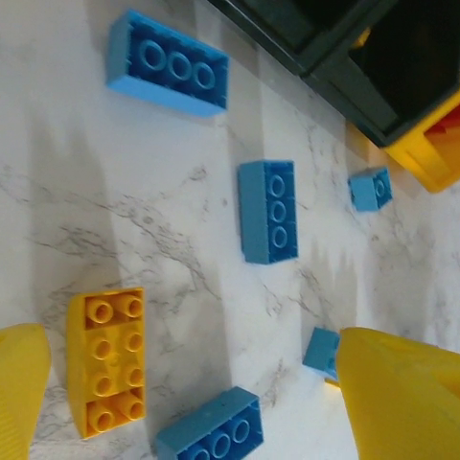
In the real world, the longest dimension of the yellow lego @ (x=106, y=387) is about six centimetres.
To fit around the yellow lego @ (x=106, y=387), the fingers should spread four centimetres.
